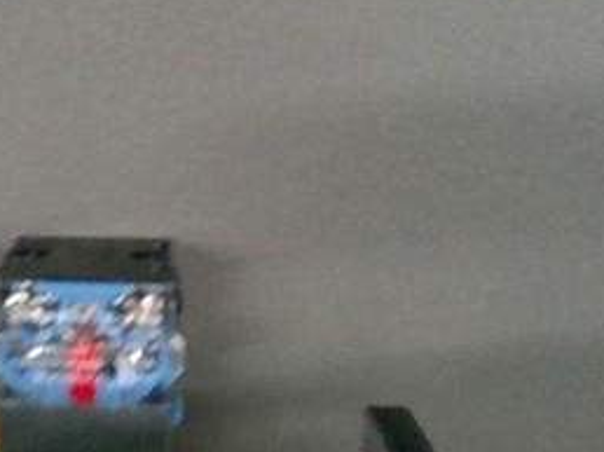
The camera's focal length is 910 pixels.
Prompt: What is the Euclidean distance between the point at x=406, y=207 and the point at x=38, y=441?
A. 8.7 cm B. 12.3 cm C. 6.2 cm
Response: A

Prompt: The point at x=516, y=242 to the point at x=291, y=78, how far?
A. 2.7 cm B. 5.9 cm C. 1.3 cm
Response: B

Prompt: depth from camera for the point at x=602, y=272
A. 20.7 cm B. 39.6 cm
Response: A

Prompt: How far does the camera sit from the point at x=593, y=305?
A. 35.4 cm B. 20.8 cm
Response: B

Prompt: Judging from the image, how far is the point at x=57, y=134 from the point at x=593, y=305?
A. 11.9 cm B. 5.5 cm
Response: A

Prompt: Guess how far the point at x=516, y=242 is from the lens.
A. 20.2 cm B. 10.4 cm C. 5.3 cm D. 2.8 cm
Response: A

